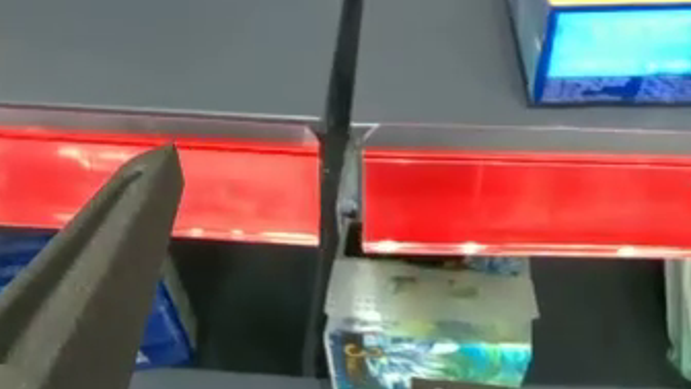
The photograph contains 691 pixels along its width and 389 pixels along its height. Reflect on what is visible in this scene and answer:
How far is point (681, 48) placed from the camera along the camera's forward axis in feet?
0.75

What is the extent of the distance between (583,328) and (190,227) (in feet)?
1.66

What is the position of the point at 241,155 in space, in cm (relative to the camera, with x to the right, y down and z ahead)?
(-3.7, -1.4, 24.9)

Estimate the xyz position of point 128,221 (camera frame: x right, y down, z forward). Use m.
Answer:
(-0.032, 0.004, 0.102)

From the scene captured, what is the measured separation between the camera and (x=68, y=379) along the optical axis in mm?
83

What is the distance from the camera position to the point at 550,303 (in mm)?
676

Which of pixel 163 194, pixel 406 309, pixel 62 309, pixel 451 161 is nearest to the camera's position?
pixel 62 309

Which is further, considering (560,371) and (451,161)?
(560,371)

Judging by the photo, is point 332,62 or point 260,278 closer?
point 332,62

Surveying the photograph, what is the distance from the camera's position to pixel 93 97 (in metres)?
0.26

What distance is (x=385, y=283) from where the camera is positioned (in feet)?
1.47

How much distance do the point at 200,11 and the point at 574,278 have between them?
0.53 metres

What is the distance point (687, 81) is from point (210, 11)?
0.20 m

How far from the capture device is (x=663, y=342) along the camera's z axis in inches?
25.36

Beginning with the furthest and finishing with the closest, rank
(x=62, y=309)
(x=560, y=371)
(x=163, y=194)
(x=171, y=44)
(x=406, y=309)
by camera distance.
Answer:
(x=560, y=371), (x=406, y=309), (x=171, y=44), (x=163, y=194), (x=62, y=309)

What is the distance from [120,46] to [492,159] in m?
0.16

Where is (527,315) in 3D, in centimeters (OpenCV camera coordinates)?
(11.9, 7.9, 43.4)

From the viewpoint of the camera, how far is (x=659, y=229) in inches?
9.85

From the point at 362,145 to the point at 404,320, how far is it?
21.3 cm

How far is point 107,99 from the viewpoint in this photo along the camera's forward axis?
263mm

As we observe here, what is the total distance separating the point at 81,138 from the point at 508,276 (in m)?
0.29

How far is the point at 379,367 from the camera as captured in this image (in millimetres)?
473

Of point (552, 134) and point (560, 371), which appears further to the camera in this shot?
point (560, 371)
